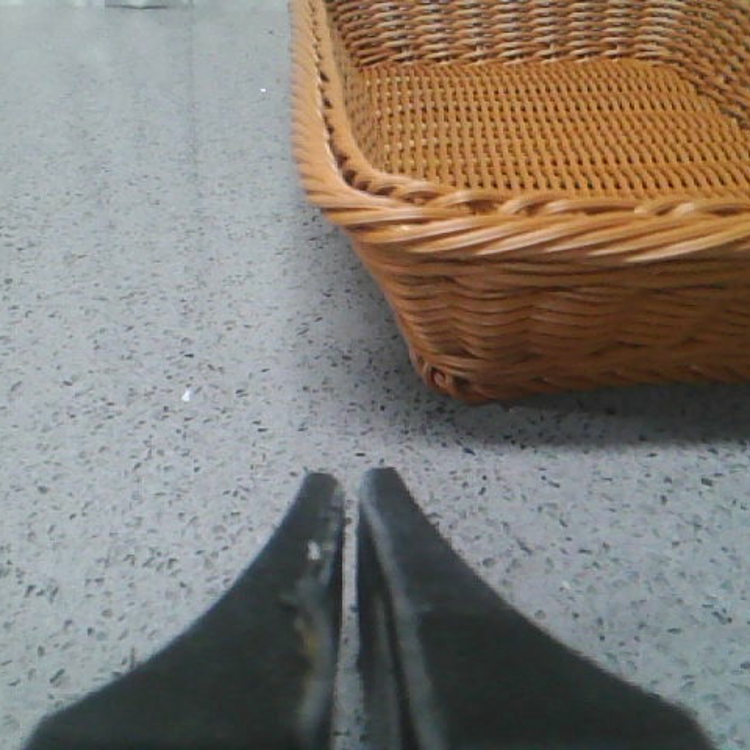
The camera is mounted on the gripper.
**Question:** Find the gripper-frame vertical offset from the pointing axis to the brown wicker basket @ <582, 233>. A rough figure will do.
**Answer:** The gripper should go 4 cm up.

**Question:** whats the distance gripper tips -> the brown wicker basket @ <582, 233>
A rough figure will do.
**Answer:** Distance is 8 cm.

